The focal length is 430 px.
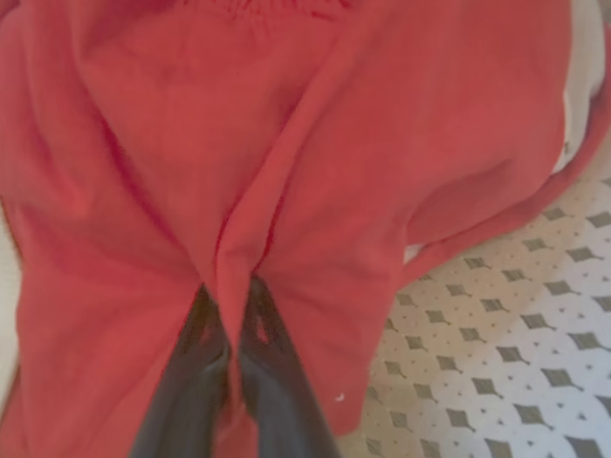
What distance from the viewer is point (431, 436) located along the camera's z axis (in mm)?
143

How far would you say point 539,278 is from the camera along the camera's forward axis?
0.492 feet

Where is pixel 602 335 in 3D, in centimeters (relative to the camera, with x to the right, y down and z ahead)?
(8.2, 3.0, 12.8)

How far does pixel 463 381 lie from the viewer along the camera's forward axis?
14.8 centimetres

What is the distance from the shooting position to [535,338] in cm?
14.1

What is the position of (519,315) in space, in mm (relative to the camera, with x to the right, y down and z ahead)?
(69, 28, 149)

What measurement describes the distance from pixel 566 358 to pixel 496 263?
42 millimetres

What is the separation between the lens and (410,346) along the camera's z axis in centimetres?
17.0

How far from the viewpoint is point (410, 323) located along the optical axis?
0.579 ft

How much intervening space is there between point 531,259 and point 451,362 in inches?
1.74

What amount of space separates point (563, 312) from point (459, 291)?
0.04 metres

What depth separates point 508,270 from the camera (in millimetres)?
160

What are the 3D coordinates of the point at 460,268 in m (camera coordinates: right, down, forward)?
(0.059, 0.015, 0.174)

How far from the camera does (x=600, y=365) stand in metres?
0.12

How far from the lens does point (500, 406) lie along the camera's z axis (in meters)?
0.14
